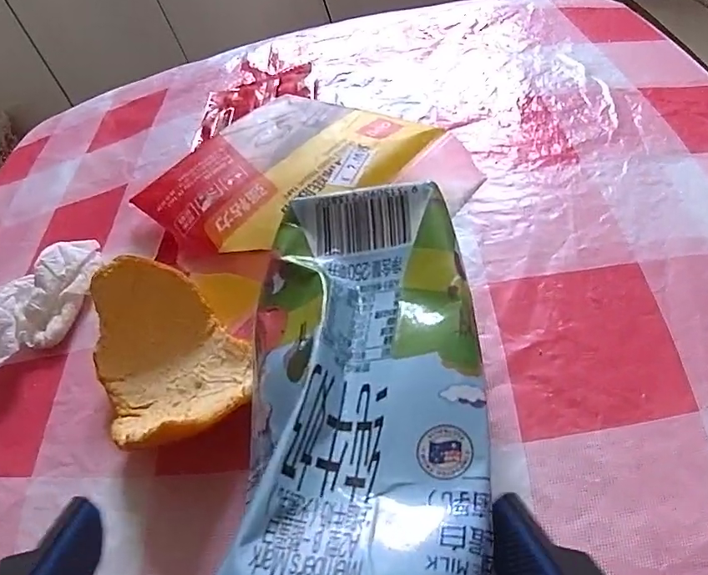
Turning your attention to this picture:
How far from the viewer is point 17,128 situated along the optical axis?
1.200 m

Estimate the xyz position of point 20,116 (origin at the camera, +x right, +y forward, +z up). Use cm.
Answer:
(-91.3, 117.4, 52.6)

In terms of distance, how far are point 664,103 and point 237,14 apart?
43.63 inches

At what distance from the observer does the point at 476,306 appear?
0.526 feet

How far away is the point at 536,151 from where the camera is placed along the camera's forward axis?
0.206 m

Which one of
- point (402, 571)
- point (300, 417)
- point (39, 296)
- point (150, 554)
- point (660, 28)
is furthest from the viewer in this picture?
point (660, 28)

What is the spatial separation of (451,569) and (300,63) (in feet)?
0.999

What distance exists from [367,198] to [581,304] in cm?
7.5

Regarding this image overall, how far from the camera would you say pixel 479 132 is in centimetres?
22.0

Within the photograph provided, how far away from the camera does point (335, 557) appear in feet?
0.250

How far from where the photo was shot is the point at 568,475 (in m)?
0.119

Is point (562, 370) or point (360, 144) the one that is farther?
point (360, 144)

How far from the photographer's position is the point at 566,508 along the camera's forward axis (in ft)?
0.372

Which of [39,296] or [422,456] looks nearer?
[422,456]

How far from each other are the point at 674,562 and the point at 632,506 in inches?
0.76

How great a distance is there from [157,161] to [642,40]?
1.007ft

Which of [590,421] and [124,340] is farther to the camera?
[124,340]

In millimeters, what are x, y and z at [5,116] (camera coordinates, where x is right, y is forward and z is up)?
(-933, 1127, 518)

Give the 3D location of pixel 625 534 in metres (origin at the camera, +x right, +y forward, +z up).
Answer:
(0.070, 0.105, -0.058)

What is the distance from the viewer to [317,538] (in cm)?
7.9

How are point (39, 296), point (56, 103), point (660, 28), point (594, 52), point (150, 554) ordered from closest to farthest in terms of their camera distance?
point (150, 554) → point (39, 296) → point (594, 52) → point (660, 28) → point (56, 103)

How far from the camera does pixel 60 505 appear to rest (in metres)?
0.142

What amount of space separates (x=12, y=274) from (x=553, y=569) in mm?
283
